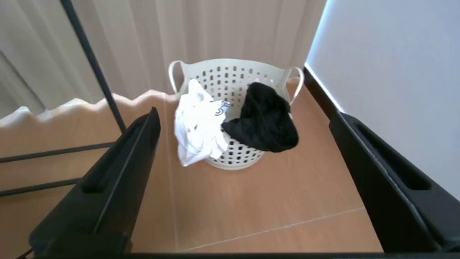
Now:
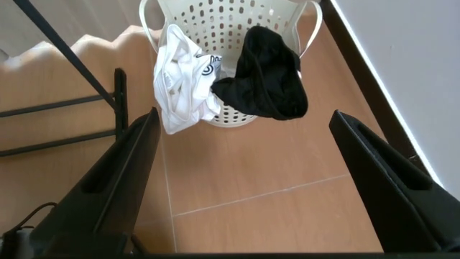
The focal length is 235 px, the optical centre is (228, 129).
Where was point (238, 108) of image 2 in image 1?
[243, 142]
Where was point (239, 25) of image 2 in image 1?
[240, 88]
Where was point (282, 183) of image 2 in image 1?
[283, 221]
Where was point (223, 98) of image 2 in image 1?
[231, 133]
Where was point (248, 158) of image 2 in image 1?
[249, 198]
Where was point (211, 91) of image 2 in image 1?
[221, 129]
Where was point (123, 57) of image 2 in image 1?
[141, 113]
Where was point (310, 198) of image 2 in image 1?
[310, 235]
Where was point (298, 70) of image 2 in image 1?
[289, 113]
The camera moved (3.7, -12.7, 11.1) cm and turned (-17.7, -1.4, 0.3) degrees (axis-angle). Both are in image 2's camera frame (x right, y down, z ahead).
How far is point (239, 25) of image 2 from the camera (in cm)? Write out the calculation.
Same point in image 1: (240, 88)
Lens distortion: small
With the camera's turn undone = (240, 88) rotated by (17.7, 1.4, -0.3) degrees = (247, 6)
Shift in y = 6 - 25 = -19 px
Pixels from centre = 6 - 129 = -123 px
Depth = (focal length * move down - pixels from centre * move ahead) / shift = (235 * (-12.7) - (-123) * 11.1) / (-19) = (-2984.5 - (-1365.3)) / (-19) = -1619.2 / (-19) = 85.2 cm
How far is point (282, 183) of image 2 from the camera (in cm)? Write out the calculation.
Same point in image 1: (283, 221)
Lens distortion: small
With the camera's turn undone = (283, 221) rotated by (17.7, 1.4, -0.3) degrees = (285, 144)
Shift in y = 144 - 183 = -39 px
Pixels from centre = 144 - 129 = 15 px
Depth = (focal length * move down - pixels from centre * move ahead) / shift = (235 * (-12.7) - 15 * 11.1) / (-39) = (-2984.5 - 166.5) / (-39) = -3151 / (-39) = 80.8 cm
